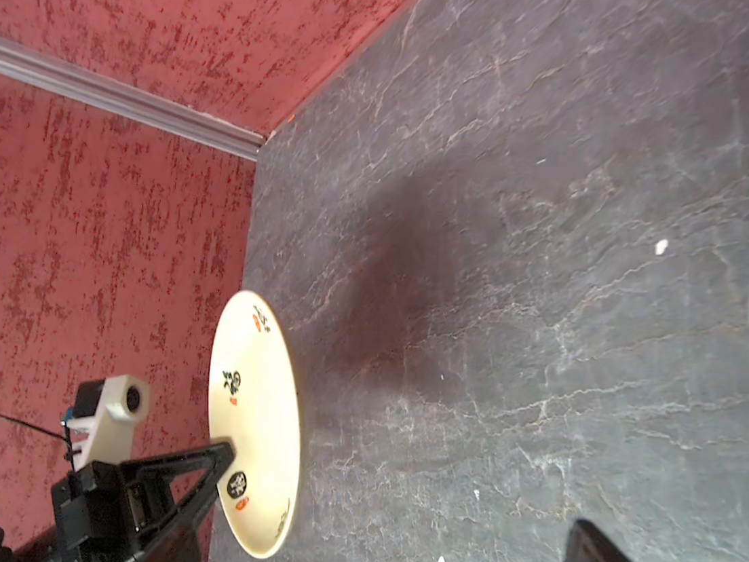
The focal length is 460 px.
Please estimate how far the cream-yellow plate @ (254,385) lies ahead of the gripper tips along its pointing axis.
188 mm
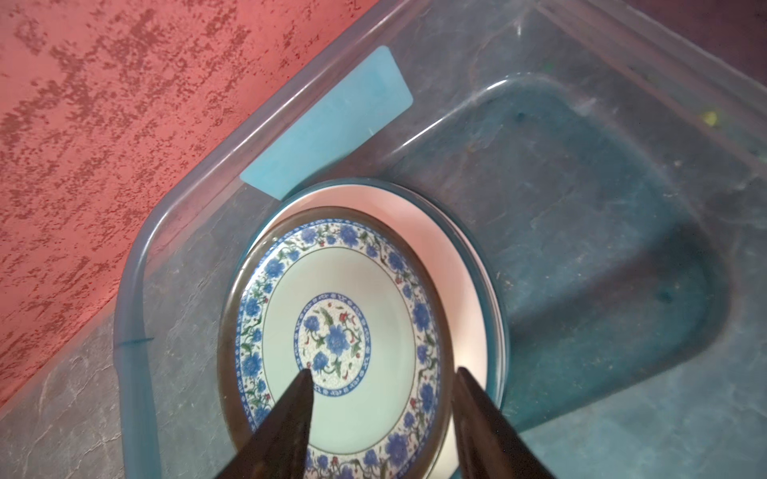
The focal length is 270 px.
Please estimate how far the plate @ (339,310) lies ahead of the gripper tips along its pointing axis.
62 mm
